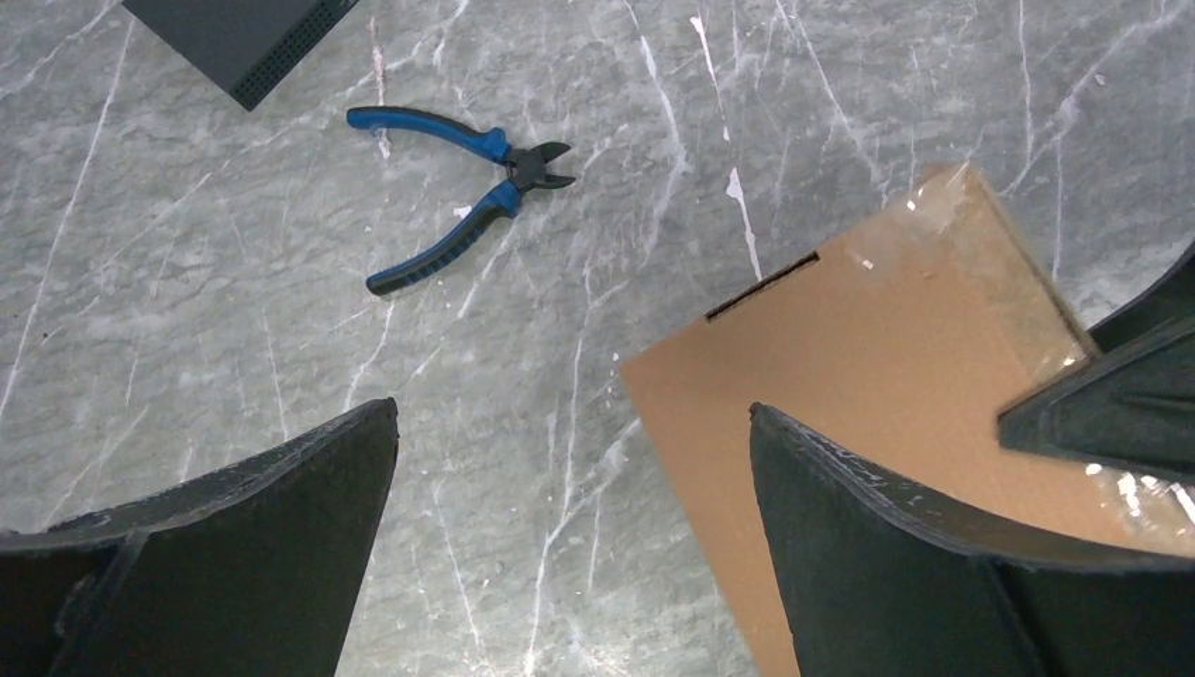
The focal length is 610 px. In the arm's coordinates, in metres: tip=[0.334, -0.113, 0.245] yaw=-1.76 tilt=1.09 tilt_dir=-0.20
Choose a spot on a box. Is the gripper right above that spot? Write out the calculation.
Box: at (911, 327)
Where the gripper would land: (580, 444)
Error right in the picture: about 0.130 m
Error up in the picture: about 0.042 m
Picture right, in the arm's axes = (cos(yaw), sin(yaw)) = (cos(-1.76), sin(-1.76)) = (-0.188, -0.982)
Picture up, in the arm's axes = (-sin(yaw), cos(yaw)) = (0.982, -0.188)
Move = error right * picture right + error up * picture up = 0.130 * (-0.188, -0.982) + 0.042 * (0.982, -0.188) = (0.017, -0.136) m
New position = tip + move = (0.334, -0.113) + (0.017, -0.136) = (0.351, -0.249) m
Length of the move = sqrt(0.017^2 + (-0.136)^2) = 0.137 m
Lined up (within 0.02 m)? 0.137 >= 0.02, so no
